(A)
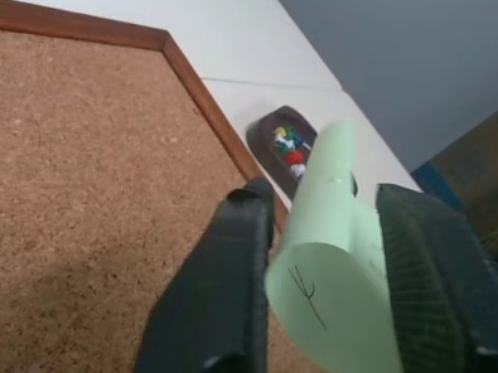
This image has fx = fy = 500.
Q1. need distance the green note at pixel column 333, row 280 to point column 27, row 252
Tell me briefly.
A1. approx 108 millimeters

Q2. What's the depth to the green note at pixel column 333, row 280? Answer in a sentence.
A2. I'd estimate 102 millimeters.

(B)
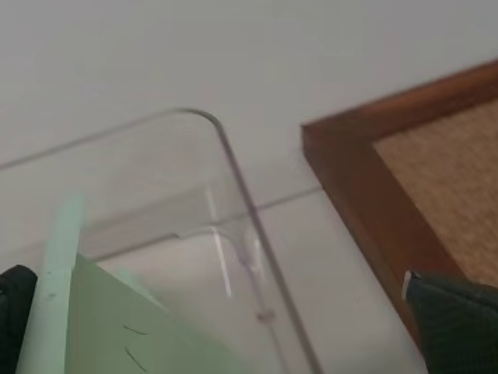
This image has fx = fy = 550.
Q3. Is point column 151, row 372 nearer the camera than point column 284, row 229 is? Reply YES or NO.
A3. YES

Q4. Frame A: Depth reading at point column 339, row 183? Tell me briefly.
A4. 124 millimeters from the camera.

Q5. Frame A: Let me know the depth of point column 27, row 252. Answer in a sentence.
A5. I'd say 165 millimeters.

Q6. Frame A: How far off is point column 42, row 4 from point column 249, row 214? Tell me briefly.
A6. Straight line: 214 millimeters.

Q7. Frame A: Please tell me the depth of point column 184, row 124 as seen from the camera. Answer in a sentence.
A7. That's 276 millimeters.

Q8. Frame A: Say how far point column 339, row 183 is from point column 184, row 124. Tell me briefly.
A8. Approximately 166 millimeters.

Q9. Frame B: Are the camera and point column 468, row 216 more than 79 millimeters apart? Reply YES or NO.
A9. YES

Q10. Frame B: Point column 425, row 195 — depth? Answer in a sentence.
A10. That's 191 millimeters.

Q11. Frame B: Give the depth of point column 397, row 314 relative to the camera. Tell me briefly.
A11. Estimated at 169 millimeters.

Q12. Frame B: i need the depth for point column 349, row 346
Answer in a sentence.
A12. Its depth is about 166 millimeters.

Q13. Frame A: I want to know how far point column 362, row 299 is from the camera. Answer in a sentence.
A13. It's roughly 102 millimeters from the lens.

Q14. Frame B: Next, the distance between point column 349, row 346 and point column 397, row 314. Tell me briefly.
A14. Just about 17 millimeters.

